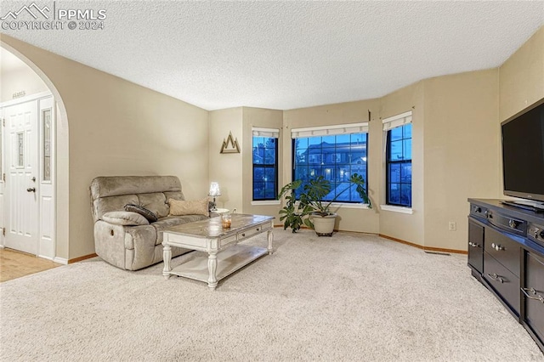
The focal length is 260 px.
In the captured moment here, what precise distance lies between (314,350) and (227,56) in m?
3.00

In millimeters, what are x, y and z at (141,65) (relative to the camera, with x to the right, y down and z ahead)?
(-1664, -1480, 3254)

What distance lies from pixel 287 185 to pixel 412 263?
97.1 inches

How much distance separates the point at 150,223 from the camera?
10.1 ft

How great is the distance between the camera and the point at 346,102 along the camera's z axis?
489 centimetres

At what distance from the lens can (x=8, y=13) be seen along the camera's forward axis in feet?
7.48

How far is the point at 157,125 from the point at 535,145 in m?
4.61

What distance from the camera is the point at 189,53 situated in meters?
2.96

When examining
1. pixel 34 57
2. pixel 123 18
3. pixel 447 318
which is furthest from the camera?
pixel 34 57

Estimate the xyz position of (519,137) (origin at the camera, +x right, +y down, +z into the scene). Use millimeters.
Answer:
(2056, -363, 2117)

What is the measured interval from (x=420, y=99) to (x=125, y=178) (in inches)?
173

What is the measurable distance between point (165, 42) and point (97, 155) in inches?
70.4

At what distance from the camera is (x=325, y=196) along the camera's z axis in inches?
204

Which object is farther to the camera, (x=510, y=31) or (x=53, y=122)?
(x=53, y=122)

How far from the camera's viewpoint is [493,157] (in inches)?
134

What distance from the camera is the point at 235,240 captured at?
2.69 metres

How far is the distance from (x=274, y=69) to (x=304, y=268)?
100 inches

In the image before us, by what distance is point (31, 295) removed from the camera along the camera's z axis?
2.27 meters

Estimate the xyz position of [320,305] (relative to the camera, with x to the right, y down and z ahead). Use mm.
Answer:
(403, 1026, 2102)

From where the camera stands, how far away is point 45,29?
2.49 meters

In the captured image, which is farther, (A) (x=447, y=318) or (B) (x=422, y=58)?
(B) (x=422, y=58)

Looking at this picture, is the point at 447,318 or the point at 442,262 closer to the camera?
the point at 447,318

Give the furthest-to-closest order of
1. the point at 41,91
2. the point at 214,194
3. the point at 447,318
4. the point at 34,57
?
1. the point at 214,194
2. the point at 41,91
3. the point at 34,57
4. the point at 447,318
